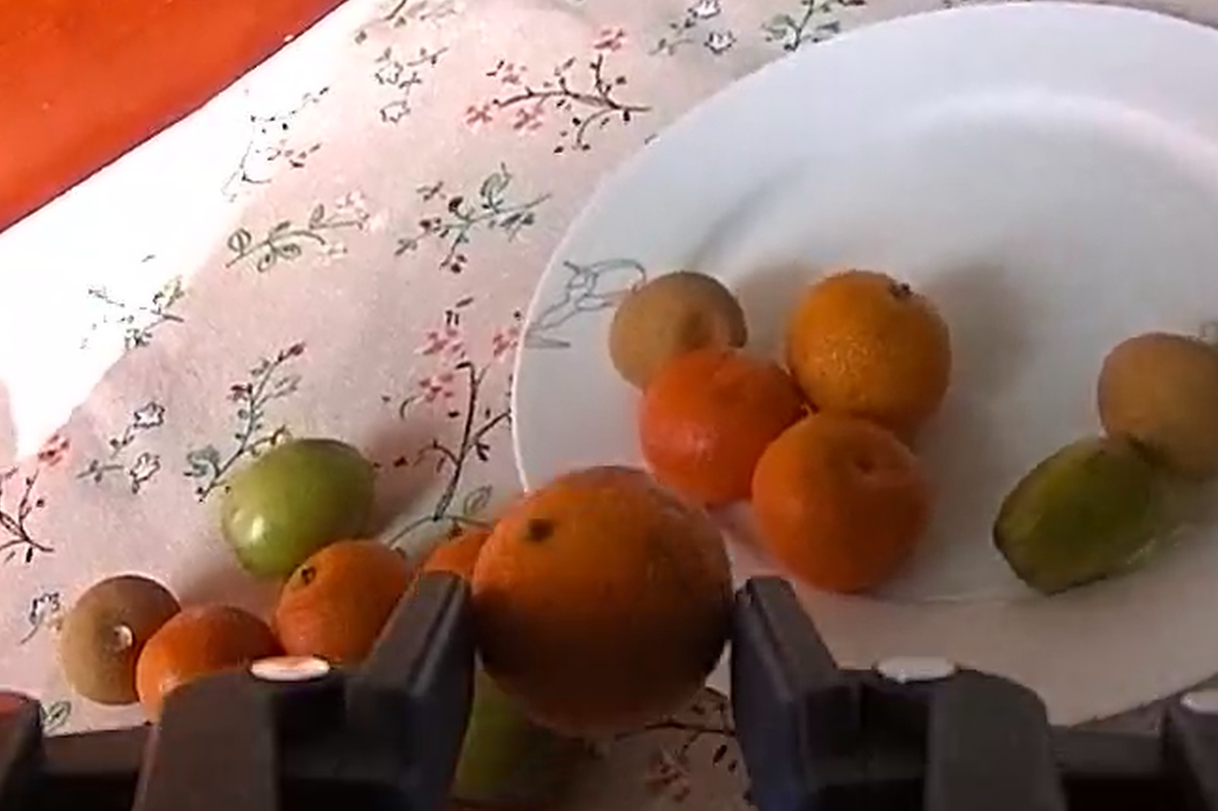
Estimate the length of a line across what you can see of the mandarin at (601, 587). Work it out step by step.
Real size: about 2.7 cm
Edges: (582, 471), (625, 726)
Size in pixels = sqrt((625 - 582)^2 + (726 - 471)^2) = 259 px
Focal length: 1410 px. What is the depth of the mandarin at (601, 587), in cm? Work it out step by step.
Depth = focal length * real size / size in pixels = 1410 * 2.7 / 259 = 14.7 cm
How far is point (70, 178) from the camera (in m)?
0.47
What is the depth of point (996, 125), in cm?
33.7
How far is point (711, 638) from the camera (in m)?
0.14
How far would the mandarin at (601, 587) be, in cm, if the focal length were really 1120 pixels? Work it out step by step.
Depth = focal length * real size / size in pixels = 1120 * 2.7 / 259 = 11.7 cm
